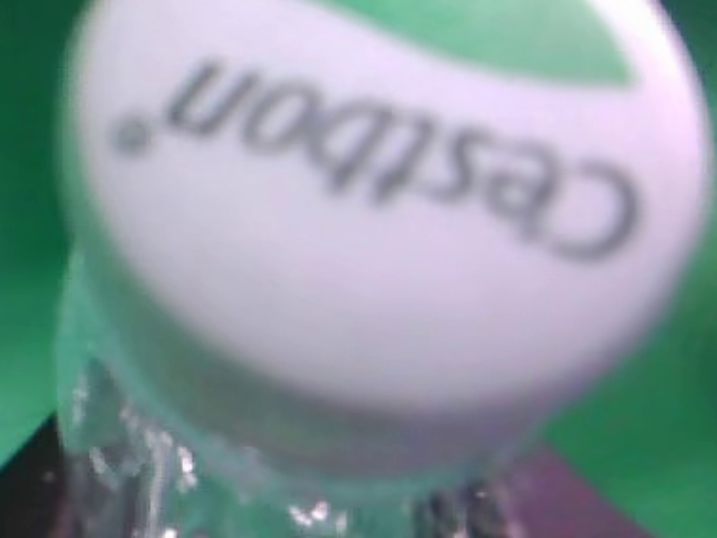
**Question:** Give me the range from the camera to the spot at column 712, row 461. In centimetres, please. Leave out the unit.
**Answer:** 43.0

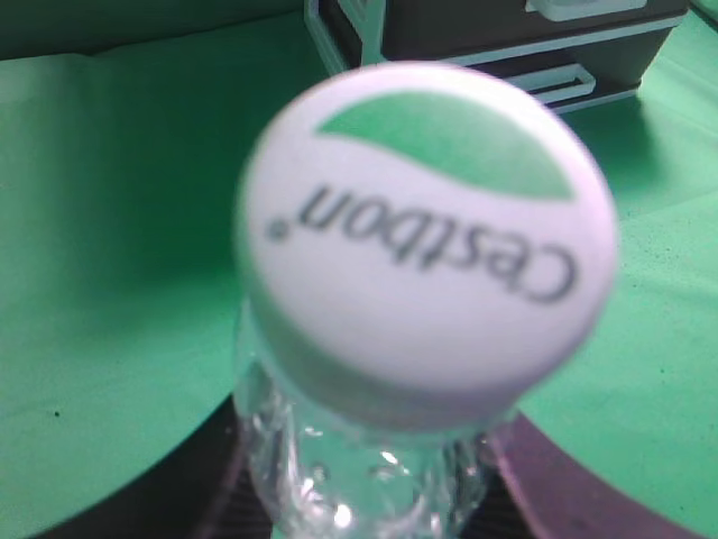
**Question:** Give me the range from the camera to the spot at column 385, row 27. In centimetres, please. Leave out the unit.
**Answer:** 45.9

